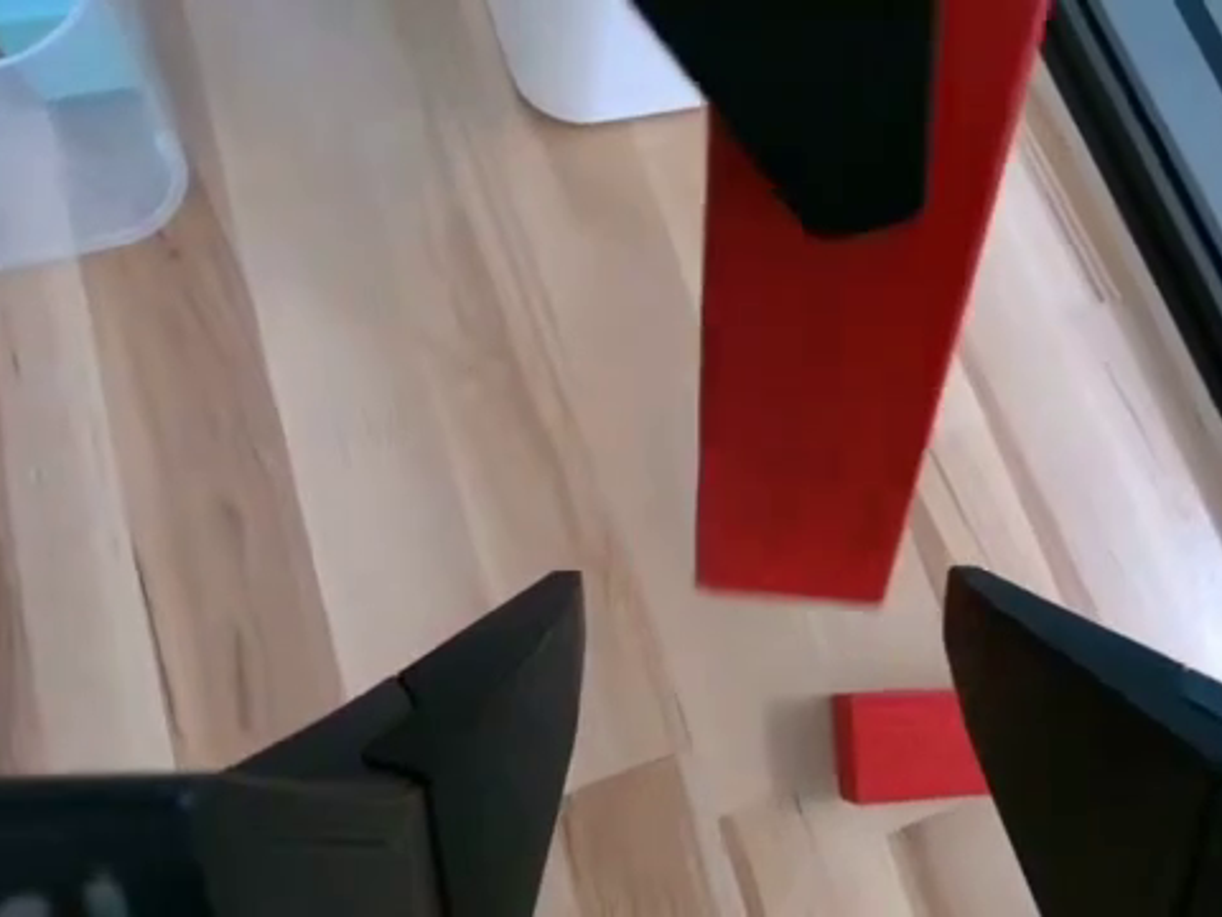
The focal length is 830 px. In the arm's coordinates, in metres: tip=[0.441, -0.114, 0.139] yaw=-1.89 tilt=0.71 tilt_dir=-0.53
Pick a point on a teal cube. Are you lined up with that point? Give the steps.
Teal cube: pixel (82, 64)
Spot straight below the gripper: (643, 682)
Offset right in the image: about -0.144 m
Offset up in the image: about 0.130 m
Image right, in the arm's axes = (cos(yaw), sin(yaw)) = (cos(-1.89), sin(-1.89)) = (-0.314, -0.949)
Image up, in the arm's axes = (-sin(yaw), cos(yaw)) = (0.949, -0.314)
Move = offset right * image right + offset up * image up = -0.144 * (-0.314, -0.949) + 0.130 * (0.949, -0.314) = (0.169, 0.096) m
Goal = tip + move = (0.441, -0.114) + (0.169, 0.096) = (0.610, -0.018) m
Length of the move = sqrt(0.169^2 + 0.096^2) = 0.194 m
Lined up (within 0.02 m)? 0.194 >= 0.02, so no
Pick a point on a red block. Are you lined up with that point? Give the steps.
Red block: pixel (902, 750)
Spot straight below the gripper: (643, 682)
Offset right in the image: about 0.075 m
Offset up in the image: about -0.019 m
Image right, in the arm's axes = (cos(yaw), sin(yaw)) = (cos(-1.89), sin(-1.89)) = (-0.314, -0.949)
Image up, in the arm's axes = (-sin(yaw), cos(yaw)) = (0.949, -0.314)
Move = offset right * image right + offset up * image up = 0.075 * (-0.314, -0.949) + (-0.019) * (0.949, -0.314) = (-0.042, -0.065) m
Goal = tip + move = (0.441, -0.114) + (-0.042, -0.065) = (0.399, -0.179) m
Length of the move = sqrt((-0.042)^2 + (-0.065)^2) = 0.077 m
Lined up (within 0.02 m)? 0.077 >= 0.02, so no
